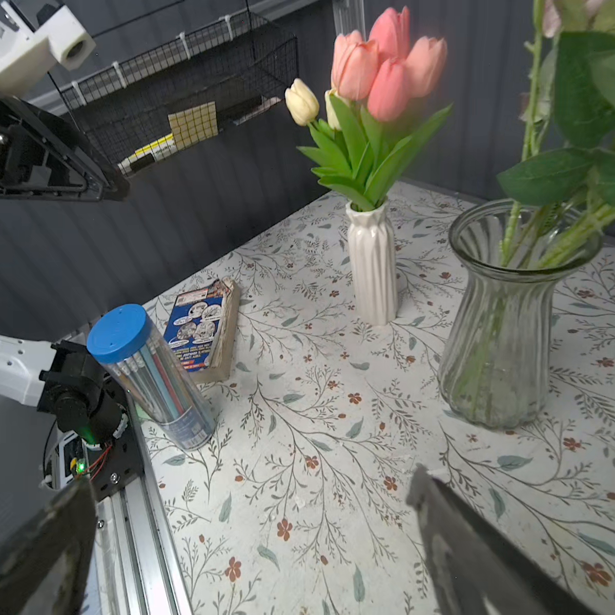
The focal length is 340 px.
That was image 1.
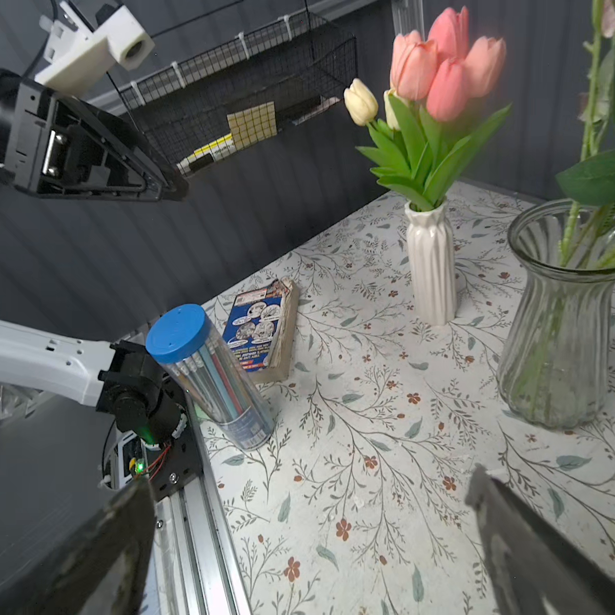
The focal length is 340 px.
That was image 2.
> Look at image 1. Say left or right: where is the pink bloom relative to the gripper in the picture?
right
